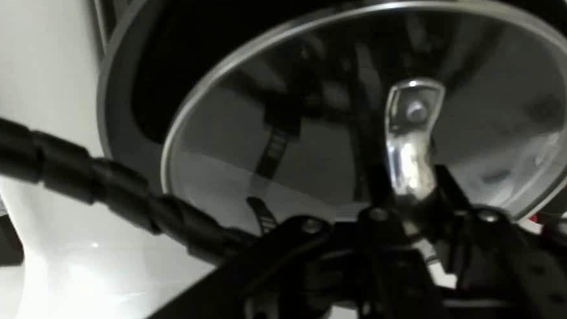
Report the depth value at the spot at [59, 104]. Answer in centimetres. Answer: 28.6 centimetres, roughly.
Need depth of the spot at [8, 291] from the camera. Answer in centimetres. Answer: It's roughly 62.3 centimetres from the lens.
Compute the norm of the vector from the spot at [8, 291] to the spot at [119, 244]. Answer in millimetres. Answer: I'd say 346 millimetres.
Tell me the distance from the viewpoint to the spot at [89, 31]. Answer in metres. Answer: The depth is 0.258 metres.
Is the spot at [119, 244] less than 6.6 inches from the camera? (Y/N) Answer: N
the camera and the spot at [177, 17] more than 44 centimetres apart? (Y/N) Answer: N
